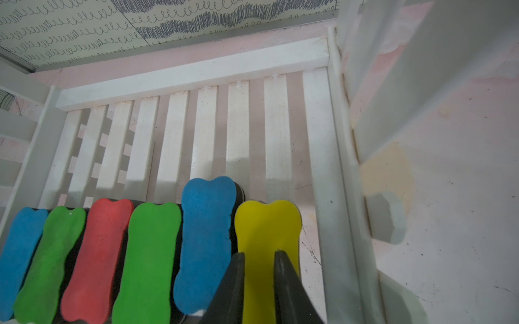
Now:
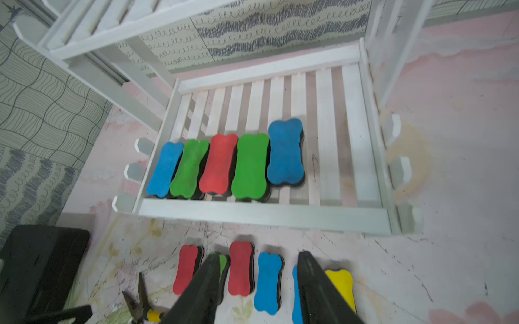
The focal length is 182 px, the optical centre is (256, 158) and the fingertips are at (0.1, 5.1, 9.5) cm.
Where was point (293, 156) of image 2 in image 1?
[219, 258]
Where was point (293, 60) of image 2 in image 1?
[229, 61]
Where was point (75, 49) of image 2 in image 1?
out of view
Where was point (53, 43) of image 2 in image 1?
out of view
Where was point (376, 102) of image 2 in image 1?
[354, 147]
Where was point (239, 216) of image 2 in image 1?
out of view
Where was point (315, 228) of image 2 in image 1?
out of view
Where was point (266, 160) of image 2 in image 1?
[174, 262]
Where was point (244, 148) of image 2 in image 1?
[140, 232]
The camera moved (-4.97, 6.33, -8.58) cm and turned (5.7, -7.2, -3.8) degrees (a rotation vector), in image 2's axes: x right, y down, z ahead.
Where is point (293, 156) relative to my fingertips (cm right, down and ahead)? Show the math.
Match in image 1: (219, 258)
Lens distortion: small
Without the rotation = (219, 258) rotated by (-5.7, 7.2, 3.8) degrees = (233, 279)
Disparity in y = 279 - 156 = 123 px
Pixels from centre = 279 - 158 = 121 px
Depth = (focal length × move down - pixels from centre × move ahead) / disparity = (182 × 6.33 - 121 × (-8.58)) / 123 = (1152.06 - (-1038.18)) / 123 = 2190.24 / 123 = 17.8 cm
Right of the camera = (x - centre x) × depth / focal length = (293 - 256) × 17.8 / 182 = 3.6 cm
Down from the camera = (y - centre y) × depth / focal length = (156 - 158) × 17.8 / 182 = -0.2 cm
From the fingertips = (right, down, depth) - fingertips = (3.6, -0.2, 17.8) - (0.1, 5.1, 9.5) = (3.5, -5.3, 8.3) cm
Between the fingers? no
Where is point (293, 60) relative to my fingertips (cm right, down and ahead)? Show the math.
Match in image 1: (229, 61)
Lens distortion: small
Without the rotation = (229, 61) rotated by (-5.7, 7.2, 3.8) degrees = (258, 83)
Disparity in x = 258 - 293 = -35 px
Pixels from centre = 258 - 256 = 2 px
Depth = (focal length × move right - pixels from centre × move ahead) / disparity = (182 × (-4.97) - 2 × (-8.58)) / (-35) = (-904.54 - (-17.16)) / (-35) = -887.38 / (-35) = 25.4 cm
Right of the camera ≈ 5.1 cm
Down from the camera ≈ -12.7 cm
From the fingertips = (right, down, depth) - fingertips = (5.1, -12.7, 25.4) - (0.1, 5.1, 9.5) = (5.0, -17.8, 15.9) cm
Between the fingers? no
